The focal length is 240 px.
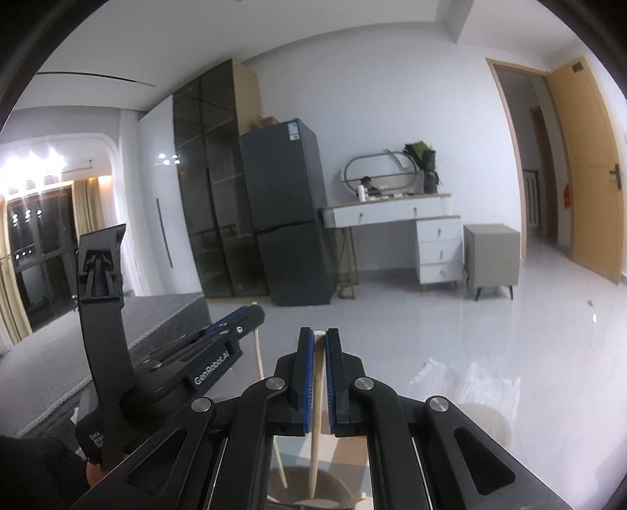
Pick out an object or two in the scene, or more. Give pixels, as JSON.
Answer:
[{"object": "round container", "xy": [329, 490]}]

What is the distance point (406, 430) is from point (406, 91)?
2.327 meters

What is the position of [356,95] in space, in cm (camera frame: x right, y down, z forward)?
(32.1, -155.2, 169.6)

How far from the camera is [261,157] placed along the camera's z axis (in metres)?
1.571

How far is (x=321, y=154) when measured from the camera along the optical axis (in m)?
1.951

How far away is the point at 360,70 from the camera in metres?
1.597

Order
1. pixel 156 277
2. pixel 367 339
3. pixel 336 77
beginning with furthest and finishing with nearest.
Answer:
pixel 156 277
pixel 336 77
pixel 367 339

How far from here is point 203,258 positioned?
211.5 cm

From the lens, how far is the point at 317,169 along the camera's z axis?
182.1 centimetres

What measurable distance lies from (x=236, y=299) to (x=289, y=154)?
133.9 cm

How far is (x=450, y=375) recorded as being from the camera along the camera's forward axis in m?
0.841

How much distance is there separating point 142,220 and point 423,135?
2973 millimetres

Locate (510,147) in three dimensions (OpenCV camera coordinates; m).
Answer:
(1.709, -1.128, 1.446)

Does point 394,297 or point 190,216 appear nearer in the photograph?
point 394,297

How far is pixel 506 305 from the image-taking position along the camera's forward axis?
1.237 meters

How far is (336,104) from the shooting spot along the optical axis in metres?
1.769

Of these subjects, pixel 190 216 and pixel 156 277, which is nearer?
pixel 190 216

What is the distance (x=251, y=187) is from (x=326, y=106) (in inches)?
40.77
